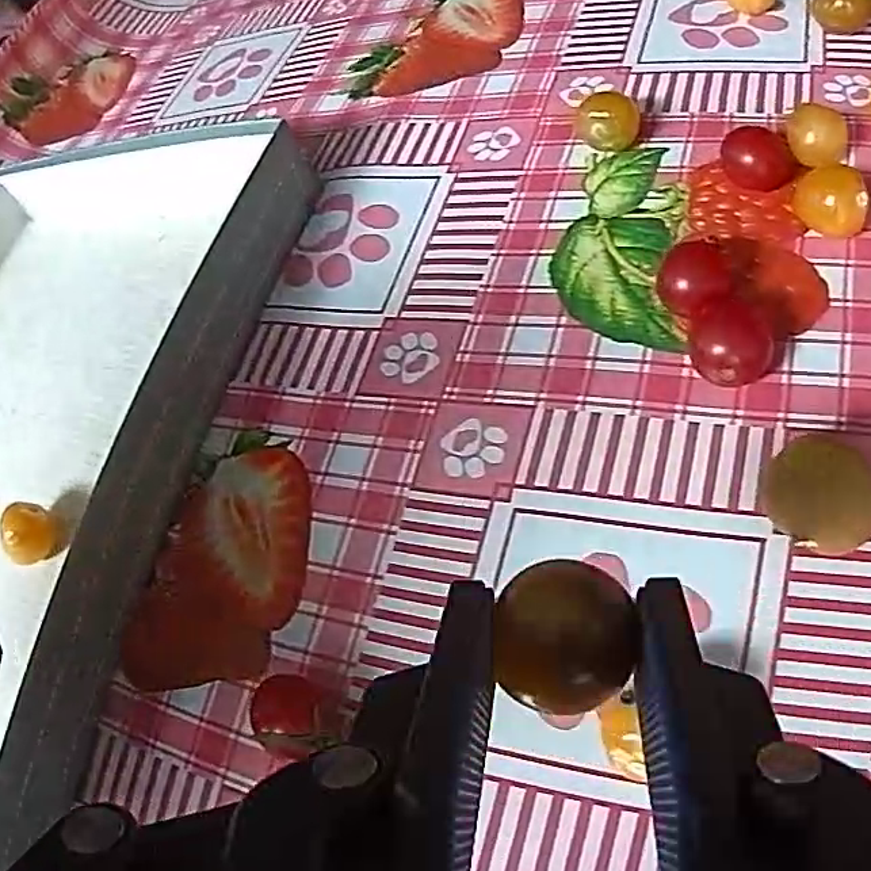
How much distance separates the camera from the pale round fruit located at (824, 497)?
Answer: 17.4 cm
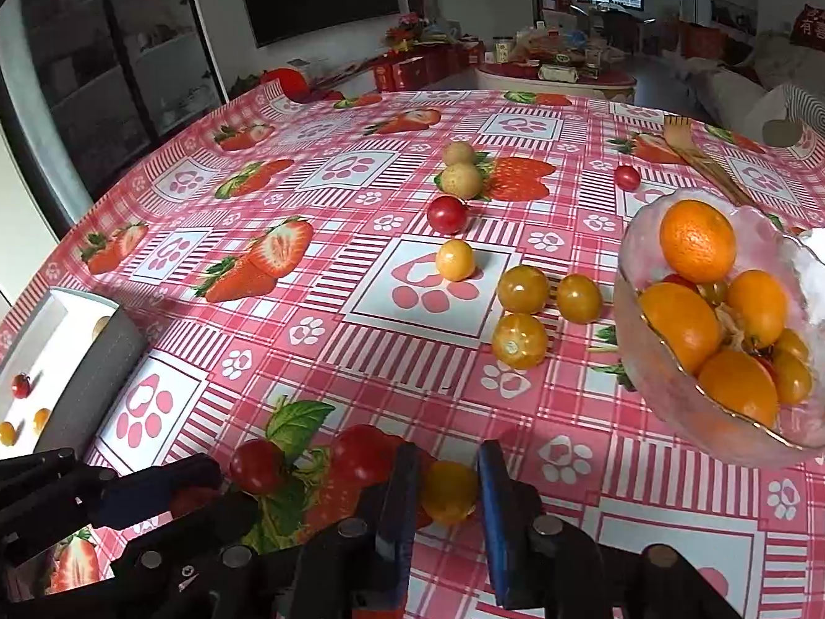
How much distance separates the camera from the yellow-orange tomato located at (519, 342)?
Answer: 13.9 cm
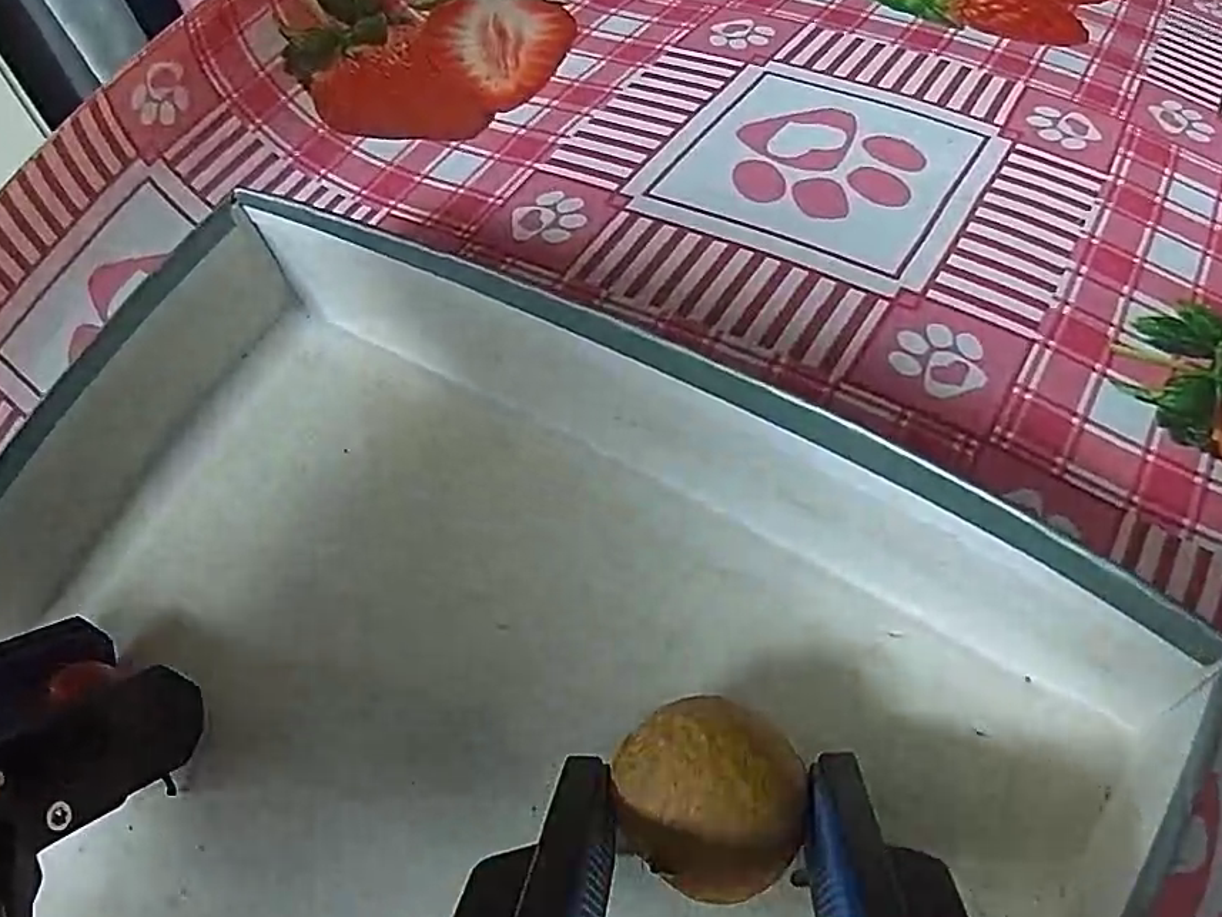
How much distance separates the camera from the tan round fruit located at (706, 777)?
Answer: 10.9 cm
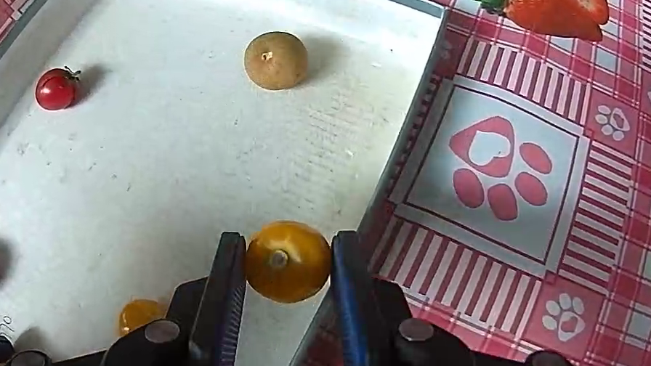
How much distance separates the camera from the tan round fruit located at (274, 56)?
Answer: 18.9 cm
